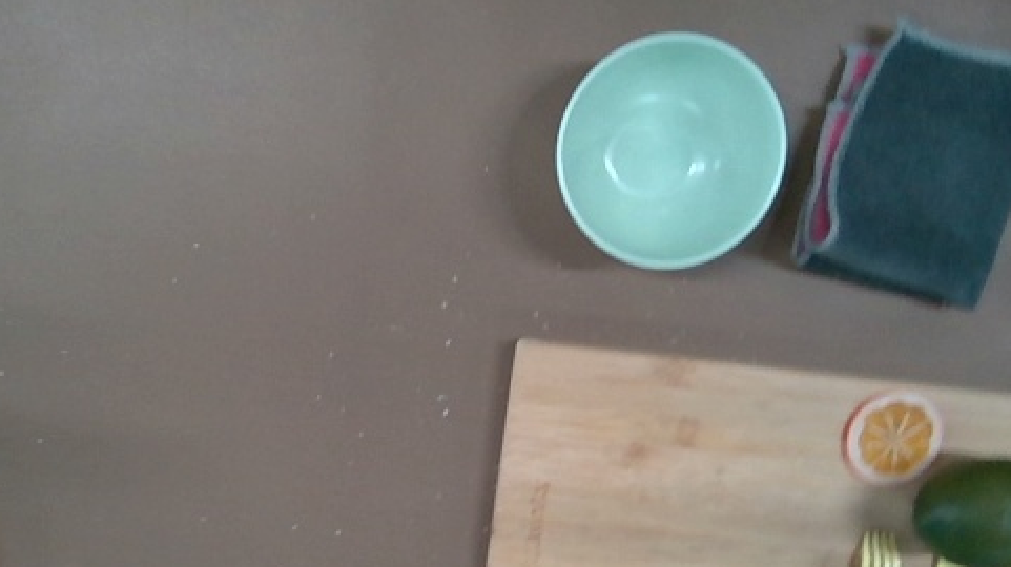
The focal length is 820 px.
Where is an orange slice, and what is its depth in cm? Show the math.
Location: (896, 429)
Opposite edges: (843, 437), (942, 437)
Span in pixels = 942 − 843 = 99 px
Real span ≈ 5.9 cm
Distance from the camera = focal length × real span / span in pixels = 820 × 5.9 / 99 = 48.9 cm
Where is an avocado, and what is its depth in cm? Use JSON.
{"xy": [988, 513], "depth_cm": 44.5}
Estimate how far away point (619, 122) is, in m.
0.459
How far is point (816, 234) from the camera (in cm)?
45.5
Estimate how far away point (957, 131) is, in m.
0.454
